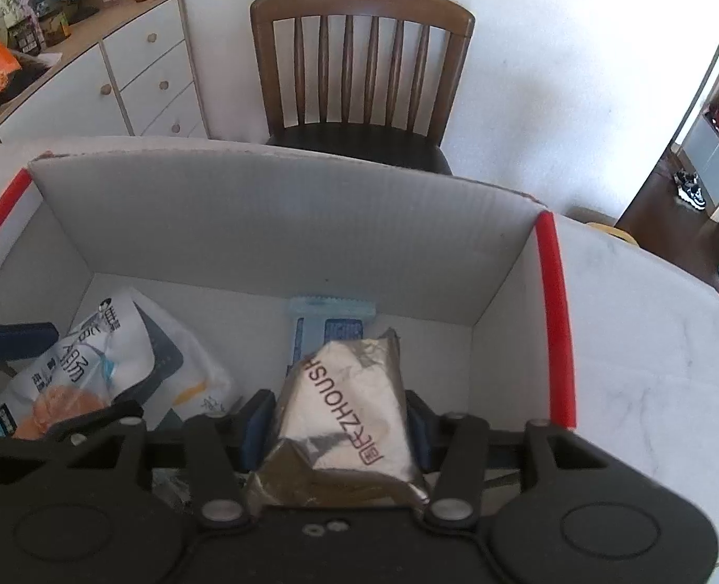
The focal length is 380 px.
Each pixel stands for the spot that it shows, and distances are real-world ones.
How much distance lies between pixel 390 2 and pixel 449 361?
75.0 centimetres

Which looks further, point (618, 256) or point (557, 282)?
point (618, 256)

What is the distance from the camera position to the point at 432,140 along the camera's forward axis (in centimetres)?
88.1

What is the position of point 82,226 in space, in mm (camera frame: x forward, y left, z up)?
(196, 172, 43)

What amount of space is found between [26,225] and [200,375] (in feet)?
0.461

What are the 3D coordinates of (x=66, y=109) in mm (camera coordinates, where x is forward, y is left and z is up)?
(490, 515, 334)

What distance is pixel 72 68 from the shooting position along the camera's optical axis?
1.522 ft

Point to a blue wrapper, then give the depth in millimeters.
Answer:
(332,316), 219 millimeters

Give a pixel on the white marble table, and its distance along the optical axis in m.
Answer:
(634, 327), 0.250 m

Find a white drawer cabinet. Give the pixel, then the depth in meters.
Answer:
(138, 71), 0.650 meters

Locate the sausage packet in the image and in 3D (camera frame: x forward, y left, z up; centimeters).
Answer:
(85, 362), at (14.7, 12.8, -3.2)

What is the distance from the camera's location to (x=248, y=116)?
1.003 m

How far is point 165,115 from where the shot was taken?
2.666 feet

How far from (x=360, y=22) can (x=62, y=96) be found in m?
0.615

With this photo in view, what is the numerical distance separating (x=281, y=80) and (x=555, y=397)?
0.886 meters

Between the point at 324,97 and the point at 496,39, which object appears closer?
the point at 496,39

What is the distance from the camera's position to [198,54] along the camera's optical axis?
0.837m

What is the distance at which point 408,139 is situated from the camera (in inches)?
34.39

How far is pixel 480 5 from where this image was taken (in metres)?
0.637

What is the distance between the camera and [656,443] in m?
0.202

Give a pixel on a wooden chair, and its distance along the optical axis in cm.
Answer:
(362, 71), 78.9 cm

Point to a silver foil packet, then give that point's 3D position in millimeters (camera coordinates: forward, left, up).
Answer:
[347,410], at (110, 3, -35)
